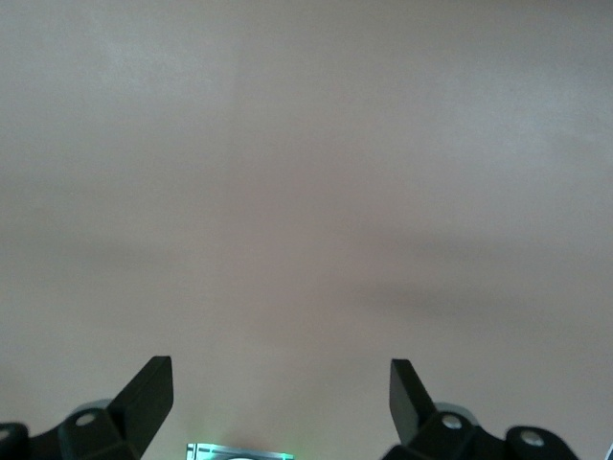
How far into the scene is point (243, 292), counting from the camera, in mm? 590 mm
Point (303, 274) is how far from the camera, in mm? 584 mm
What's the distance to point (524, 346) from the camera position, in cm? 62.2 cm
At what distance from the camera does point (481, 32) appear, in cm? 49.9 cm
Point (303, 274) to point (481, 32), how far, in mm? 425 mm
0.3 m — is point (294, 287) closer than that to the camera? no
